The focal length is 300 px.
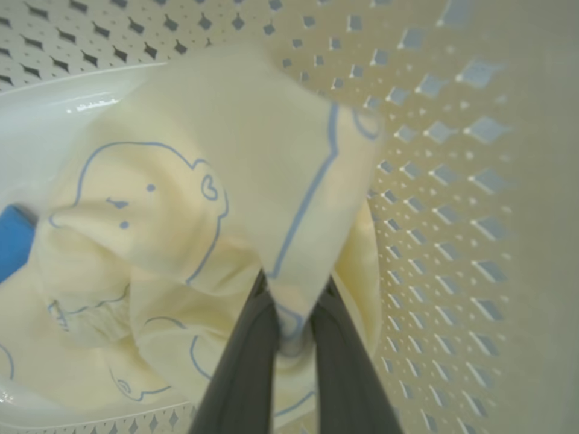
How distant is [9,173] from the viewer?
149mm

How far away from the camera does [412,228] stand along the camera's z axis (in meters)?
0.185

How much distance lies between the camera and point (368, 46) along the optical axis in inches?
6.21

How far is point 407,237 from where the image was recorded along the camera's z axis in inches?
7.41

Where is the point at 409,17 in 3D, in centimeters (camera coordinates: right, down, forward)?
(6.7, -11.1, 15.7)

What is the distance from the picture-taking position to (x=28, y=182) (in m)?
0.154

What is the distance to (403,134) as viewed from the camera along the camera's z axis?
175 mm

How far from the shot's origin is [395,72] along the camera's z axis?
0.164 metres

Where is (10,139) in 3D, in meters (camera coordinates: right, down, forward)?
(-0.137, -0.038, 0.142)

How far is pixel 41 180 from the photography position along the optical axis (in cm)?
15.6

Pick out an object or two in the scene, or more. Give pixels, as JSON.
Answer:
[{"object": "basket", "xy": [441, 181]}, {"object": "cream garment", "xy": [164, 205]}]
